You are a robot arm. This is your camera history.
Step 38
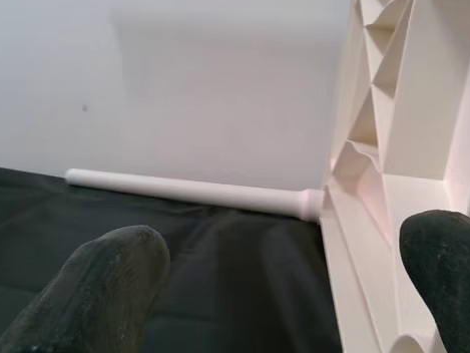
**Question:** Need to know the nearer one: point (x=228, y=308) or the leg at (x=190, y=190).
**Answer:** I'd say point (x=228, y=308).

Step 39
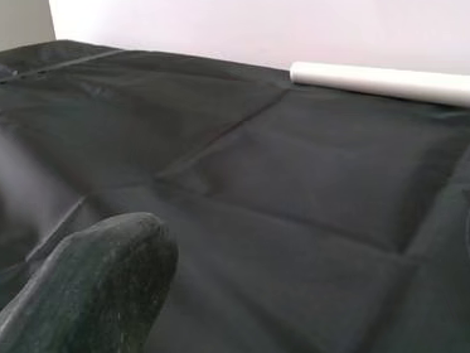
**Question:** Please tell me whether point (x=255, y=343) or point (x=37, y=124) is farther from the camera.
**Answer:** That would be point (x=37, y=124).

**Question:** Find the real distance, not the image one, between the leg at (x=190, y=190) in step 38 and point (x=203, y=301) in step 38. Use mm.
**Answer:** 304 mm

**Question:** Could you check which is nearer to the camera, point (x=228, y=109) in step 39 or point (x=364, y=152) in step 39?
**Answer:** Should be point (x=364, y=152) in step 39.

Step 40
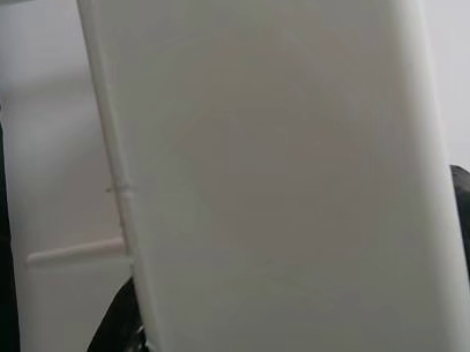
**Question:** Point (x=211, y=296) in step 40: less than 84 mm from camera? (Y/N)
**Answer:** Y

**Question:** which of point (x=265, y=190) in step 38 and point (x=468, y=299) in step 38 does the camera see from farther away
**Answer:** The farther one is point (x=265, y=190) in step 38.

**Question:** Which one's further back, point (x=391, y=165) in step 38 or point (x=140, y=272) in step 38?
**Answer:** The farther one is point (x=391, y=165) in step 38.

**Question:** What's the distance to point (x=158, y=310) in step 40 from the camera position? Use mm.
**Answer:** 65 mm or so.

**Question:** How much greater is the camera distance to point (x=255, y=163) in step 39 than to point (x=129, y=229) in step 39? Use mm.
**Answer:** 328 mm, approximately.

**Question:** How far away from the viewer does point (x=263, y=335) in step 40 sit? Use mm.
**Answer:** 62 mm.

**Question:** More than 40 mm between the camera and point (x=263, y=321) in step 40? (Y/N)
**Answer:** Y

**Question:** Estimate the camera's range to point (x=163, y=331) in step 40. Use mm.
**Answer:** I'd say 65 mm.

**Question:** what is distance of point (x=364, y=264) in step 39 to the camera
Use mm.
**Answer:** It's 282 mm away.

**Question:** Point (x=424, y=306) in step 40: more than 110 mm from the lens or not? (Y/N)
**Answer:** N

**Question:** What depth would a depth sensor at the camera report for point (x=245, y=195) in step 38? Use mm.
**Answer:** Depth: 608 mm.

